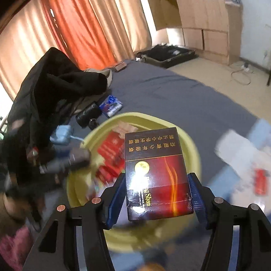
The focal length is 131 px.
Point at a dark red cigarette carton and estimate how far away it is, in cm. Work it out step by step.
Location: (155, 173)
Opposite edges: (125, 178), (186, 171)
Apparent span = sqrt((186 - 125)**2 + (178 - 171)**2) = 61 px
Actual span ~ 5.3 cm
Distance = focal length * actual span / apparent span = 131 * 5.3 / 61 = 11.4 cm
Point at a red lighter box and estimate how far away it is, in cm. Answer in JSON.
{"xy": [262, 183], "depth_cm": 15.7}
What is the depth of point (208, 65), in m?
1.276
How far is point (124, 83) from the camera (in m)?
0.461
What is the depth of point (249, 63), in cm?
124.7
